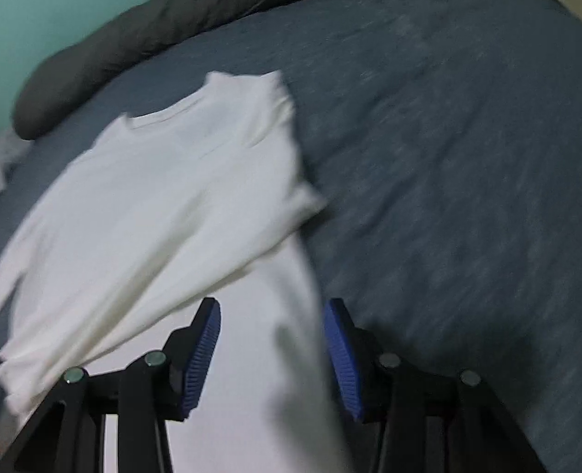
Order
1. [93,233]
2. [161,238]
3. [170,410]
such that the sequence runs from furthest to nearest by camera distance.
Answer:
[93,233] > [161,238] > [170,410]

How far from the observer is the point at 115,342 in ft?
0.647

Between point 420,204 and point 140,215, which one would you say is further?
point 140,215

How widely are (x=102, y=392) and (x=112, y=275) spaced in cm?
21.7

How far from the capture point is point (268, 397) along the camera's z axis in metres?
0.148

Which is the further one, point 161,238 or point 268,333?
point 161,238

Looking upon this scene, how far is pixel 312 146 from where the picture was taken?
249mm

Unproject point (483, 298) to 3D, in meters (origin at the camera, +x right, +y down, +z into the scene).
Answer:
(0.116, 0.037, 0.139)

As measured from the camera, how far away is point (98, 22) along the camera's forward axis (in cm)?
66.9

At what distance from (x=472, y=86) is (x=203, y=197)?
30.3cm

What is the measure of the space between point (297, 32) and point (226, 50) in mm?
151

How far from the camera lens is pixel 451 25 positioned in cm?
30.4

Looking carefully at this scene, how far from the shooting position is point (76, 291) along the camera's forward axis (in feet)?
0.813

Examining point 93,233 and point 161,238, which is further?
point 93,233

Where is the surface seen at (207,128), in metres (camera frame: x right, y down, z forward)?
(-0.098, -0.128, 0.312)

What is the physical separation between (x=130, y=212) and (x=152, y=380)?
26.4cm

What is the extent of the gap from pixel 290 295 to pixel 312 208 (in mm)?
64

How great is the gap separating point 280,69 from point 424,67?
0.199 meters

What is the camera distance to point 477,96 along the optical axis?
0.220 meters

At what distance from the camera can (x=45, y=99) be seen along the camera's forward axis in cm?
63.6

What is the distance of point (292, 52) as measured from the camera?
0.376 metres

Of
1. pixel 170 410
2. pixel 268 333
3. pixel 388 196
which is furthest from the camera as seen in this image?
pixel 388 196

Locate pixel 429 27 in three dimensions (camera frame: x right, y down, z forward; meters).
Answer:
(0.223, -0.320, 0.315)
